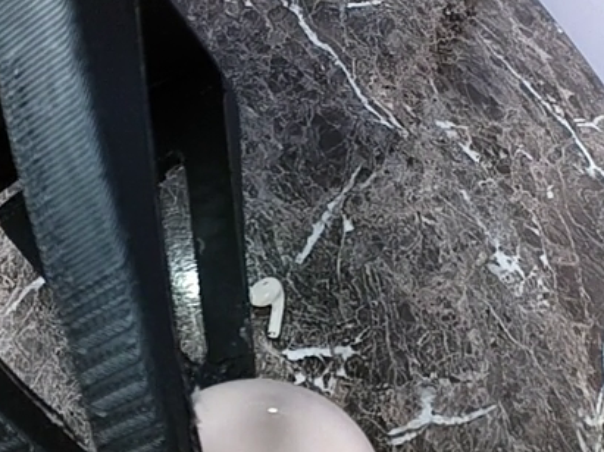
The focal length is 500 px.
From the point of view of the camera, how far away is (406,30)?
42.2cm

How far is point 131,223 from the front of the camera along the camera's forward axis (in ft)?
0.16

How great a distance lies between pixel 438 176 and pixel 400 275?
0.280 ft

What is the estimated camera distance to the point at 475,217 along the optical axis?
13.01 inches

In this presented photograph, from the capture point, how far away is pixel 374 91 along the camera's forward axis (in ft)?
1.22

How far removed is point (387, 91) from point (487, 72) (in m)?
0.11

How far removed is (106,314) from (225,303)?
0.05m

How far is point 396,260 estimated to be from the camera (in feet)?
0.99

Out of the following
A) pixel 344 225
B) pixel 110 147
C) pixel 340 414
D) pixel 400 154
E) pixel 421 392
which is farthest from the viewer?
pixel 400 154

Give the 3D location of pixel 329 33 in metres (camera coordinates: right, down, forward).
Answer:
(0.025, -0.160, 0.397)

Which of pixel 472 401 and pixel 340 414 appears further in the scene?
pixel 472 401

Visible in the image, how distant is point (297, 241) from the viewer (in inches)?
11.59

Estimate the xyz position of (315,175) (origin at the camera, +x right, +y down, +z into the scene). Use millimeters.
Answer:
(8, -32, 320)

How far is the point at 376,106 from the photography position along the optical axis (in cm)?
36.3

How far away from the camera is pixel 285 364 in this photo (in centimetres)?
25.7

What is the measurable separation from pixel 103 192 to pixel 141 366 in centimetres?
1.9

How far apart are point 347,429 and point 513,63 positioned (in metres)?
0.44

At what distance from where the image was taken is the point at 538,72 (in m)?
0.44

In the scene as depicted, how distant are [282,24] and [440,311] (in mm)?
258

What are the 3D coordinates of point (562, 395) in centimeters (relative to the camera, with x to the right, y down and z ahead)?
(16.6, 10.5, 27.8)

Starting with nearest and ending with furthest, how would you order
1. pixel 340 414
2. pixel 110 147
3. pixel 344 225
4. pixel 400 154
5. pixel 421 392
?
pixel 110 147
pixel 340 414
pixel 421 392
pixel 344 225
pixel 400 154

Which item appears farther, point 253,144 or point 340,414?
point 253,144

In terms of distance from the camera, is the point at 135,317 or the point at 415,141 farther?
the point at 415,141
